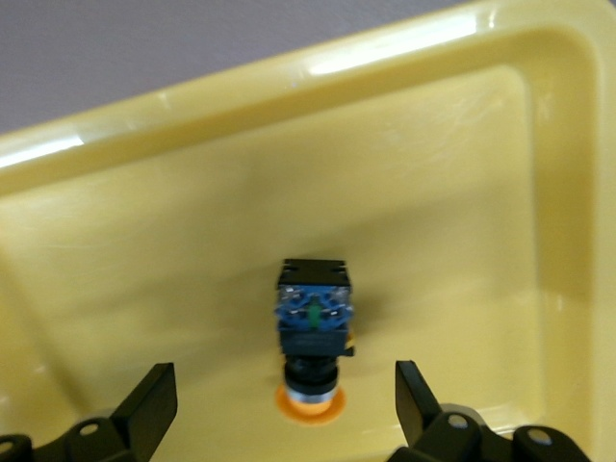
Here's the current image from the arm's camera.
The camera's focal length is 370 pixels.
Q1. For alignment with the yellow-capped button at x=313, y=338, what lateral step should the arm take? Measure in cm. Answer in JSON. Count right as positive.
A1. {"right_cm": 1.2}

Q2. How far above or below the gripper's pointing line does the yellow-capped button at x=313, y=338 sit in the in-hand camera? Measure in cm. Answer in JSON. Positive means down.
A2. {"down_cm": -0.8}

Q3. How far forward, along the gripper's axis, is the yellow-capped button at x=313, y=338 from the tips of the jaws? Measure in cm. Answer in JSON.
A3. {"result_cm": 1.5}

